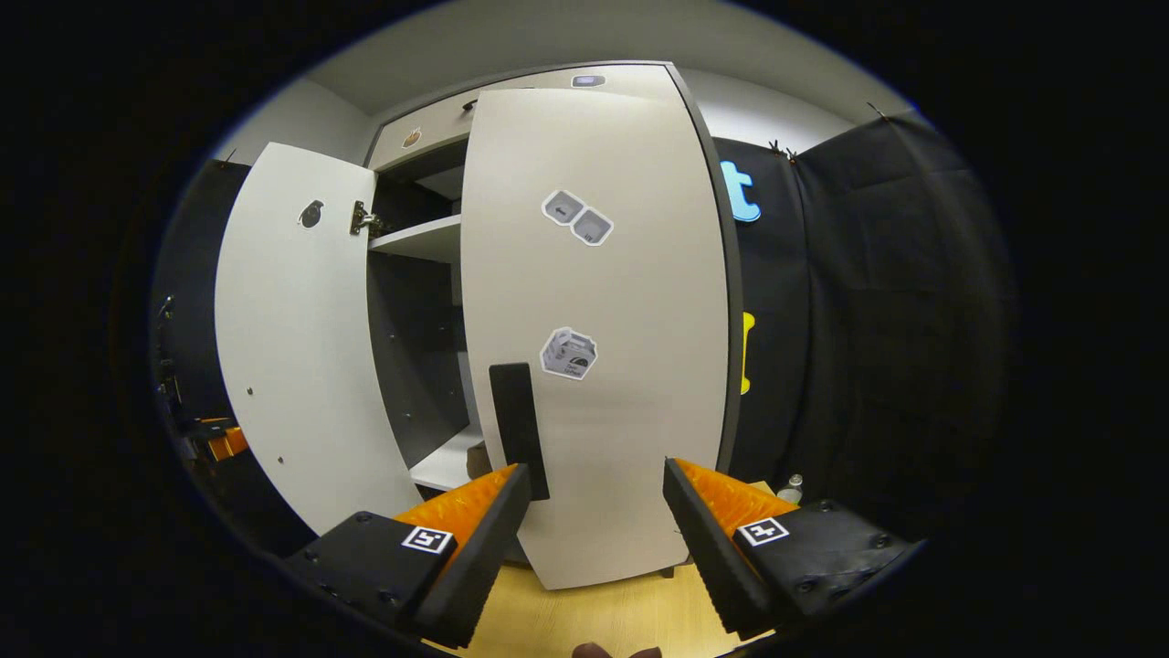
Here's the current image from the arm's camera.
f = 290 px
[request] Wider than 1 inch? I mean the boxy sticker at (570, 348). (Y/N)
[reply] Y
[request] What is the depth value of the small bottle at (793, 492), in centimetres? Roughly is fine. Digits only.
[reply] 45
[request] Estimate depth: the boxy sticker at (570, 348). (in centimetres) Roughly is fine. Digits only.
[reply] 29
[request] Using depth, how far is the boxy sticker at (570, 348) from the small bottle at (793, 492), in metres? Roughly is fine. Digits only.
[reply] 0.65
